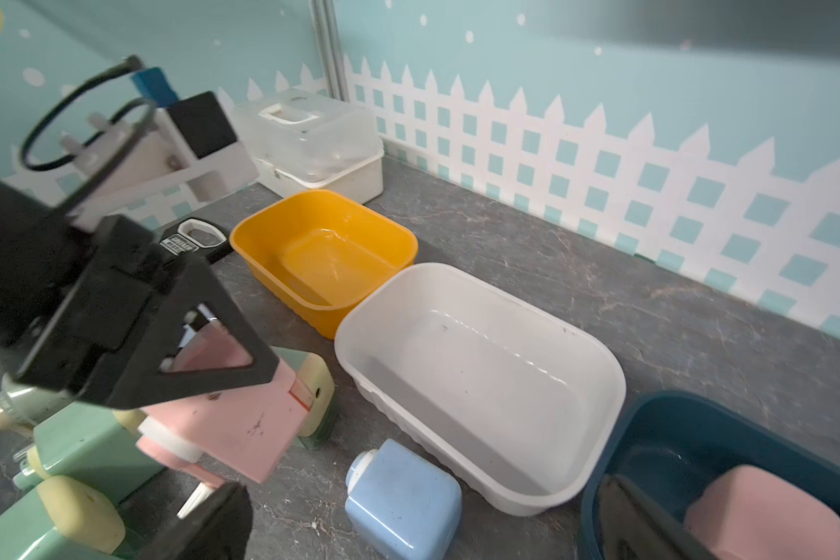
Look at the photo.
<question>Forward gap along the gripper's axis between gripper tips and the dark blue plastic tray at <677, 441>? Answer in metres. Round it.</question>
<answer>0.16m along the approach axis.</answer>
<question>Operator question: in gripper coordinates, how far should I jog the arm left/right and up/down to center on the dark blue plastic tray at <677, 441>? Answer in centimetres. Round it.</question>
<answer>The gripper should go 22cm right and 14cm down.</answer>
